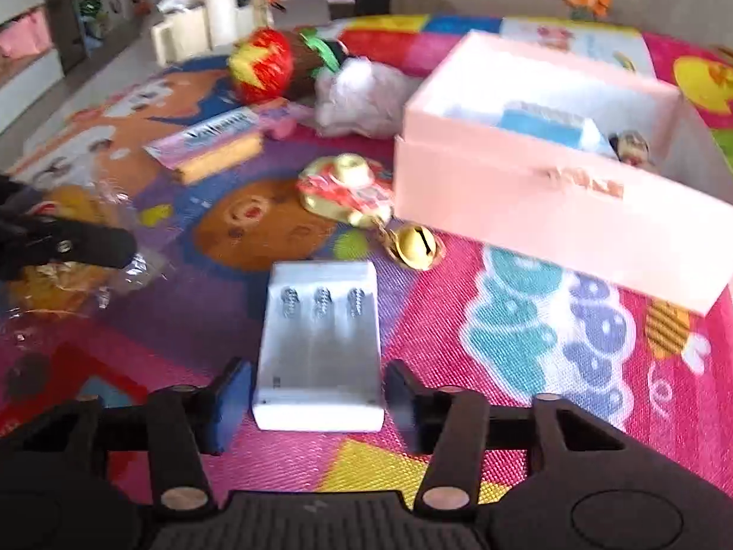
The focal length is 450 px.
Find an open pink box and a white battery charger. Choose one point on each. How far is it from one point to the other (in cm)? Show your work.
Open pink box: at (565, 201), depth ≈ 18.7 cm
White battery charger: at (321, 344), depth ≈ 16.4 cm
Offset in the image plane ≈ 13.2 cm
Depth offset = 18.7 - 16.4 = 2.3 cm
Total distance = √(offset in the image plane² + depth offset²) = √(13.2² + 2.3²) = 13.4 cm
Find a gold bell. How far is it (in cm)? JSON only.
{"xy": [414, 248], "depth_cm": 21.5}
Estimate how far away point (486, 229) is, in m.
0.221
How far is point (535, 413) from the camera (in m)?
0.080
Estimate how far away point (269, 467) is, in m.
0.150
